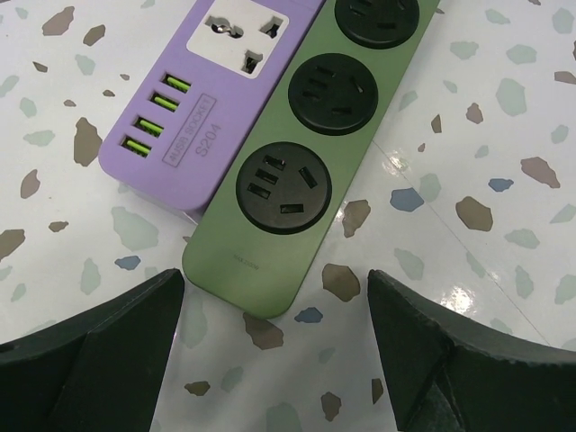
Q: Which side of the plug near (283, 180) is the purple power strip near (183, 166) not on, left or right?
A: Right
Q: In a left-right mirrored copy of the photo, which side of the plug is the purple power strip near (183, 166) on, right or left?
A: Right
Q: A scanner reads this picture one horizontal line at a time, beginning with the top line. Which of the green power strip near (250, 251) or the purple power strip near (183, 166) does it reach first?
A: The purple power strip
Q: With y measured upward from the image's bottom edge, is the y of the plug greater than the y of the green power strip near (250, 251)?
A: Yes
